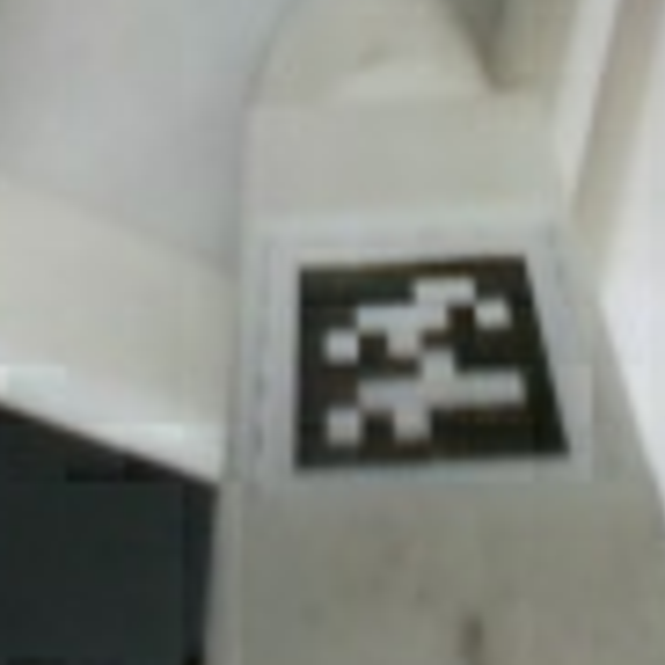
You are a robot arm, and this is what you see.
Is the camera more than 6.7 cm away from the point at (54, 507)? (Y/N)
Y

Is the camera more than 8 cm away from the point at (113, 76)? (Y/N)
Y

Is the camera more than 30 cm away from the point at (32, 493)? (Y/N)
N

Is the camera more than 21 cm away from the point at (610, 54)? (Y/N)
N

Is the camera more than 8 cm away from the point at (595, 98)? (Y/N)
Y

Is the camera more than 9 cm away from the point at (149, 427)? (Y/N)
Y

